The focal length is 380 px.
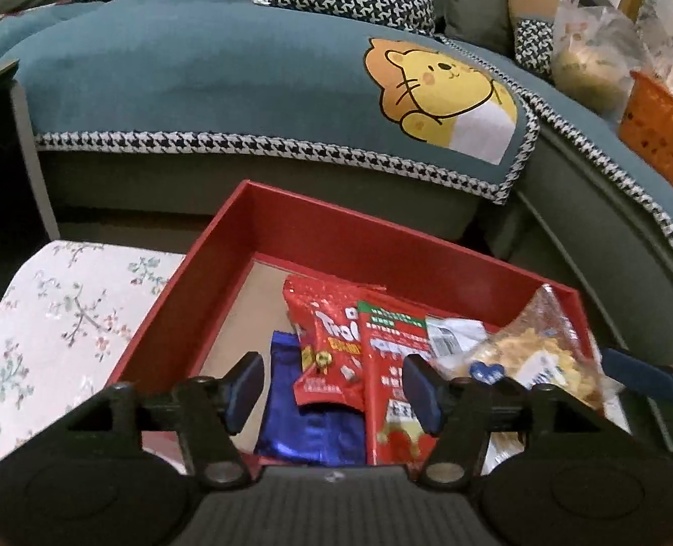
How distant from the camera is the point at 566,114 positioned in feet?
1.562

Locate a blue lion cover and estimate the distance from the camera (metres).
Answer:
(280, 91), 0.391 metres

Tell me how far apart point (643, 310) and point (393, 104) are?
0.393 m

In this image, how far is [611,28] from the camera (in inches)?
18.59

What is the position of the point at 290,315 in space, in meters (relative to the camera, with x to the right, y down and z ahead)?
(-0.034, 0.032, 0.277)

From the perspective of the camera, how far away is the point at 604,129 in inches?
18.30

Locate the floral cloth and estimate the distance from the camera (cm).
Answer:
(54, 337), 21.5 cm

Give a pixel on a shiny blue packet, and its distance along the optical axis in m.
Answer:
[311, 433], 0.203 m

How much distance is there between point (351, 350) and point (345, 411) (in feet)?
0.125

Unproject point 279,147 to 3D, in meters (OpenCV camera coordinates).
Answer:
(-0.069, -0.153, 0.437)

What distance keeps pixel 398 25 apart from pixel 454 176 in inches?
15.64

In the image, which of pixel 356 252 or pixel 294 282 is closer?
pixel 294 282

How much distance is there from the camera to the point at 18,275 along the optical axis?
0.239 m

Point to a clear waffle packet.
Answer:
(527, 358)

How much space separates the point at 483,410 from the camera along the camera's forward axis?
0.277ft

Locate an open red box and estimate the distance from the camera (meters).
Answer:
(331, 227), 0.277 meters

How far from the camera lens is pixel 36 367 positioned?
19.7cm

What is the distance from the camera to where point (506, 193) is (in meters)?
0.523

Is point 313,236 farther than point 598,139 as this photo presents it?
No

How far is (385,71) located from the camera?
0.402 m

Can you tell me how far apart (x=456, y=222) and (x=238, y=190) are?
441mm

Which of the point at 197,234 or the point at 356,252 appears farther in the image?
the point at 197,234
